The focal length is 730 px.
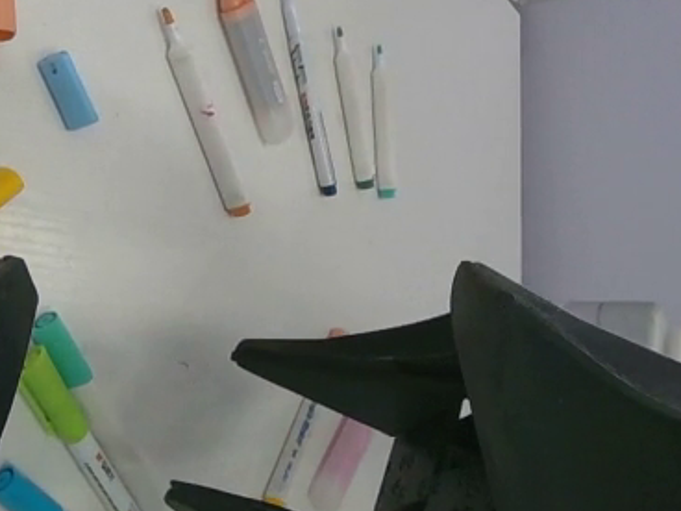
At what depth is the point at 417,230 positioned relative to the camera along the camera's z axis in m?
0.597

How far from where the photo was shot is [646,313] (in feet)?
0.617

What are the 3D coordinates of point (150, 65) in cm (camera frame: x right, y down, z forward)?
(-8.8, -8.8, 32.2)

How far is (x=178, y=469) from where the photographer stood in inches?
13.56

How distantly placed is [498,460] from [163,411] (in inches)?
9.33

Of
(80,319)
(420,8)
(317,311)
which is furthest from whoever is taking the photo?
(420,8)

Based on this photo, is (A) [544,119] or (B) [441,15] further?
(A) [544,119]

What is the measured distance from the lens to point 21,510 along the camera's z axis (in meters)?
0.259

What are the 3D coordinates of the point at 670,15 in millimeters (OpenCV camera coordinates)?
(382, -279, 860)

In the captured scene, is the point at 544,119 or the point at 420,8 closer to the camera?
the point at 420,8

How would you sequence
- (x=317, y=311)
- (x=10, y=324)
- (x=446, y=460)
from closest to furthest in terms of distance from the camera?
(x=10, y=324) → (x=446, y=460) → (x=317, y=311)

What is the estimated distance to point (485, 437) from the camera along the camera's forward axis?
13.3 centimetres

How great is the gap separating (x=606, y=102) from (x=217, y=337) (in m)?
0.681

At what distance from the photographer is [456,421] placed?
11.01 inches

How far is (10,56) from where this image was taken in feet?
0.838

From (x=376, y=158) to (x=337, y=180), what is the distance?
0.186 feet

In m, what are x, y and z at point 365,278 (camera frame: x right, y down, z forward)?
(0.016, 0.015, 0.515)

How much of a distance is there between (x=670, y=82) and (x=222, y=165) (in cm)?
67.6

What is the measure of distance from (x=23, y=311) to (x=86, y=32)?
185mm

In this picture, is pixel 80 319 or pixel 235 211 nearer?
pixel 80 319

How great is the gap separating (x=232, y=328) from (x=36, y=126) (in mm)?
156

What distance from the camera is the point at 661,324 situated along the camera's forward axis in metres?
0.187

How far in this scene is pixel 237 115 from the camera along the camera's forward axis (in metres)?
0.383
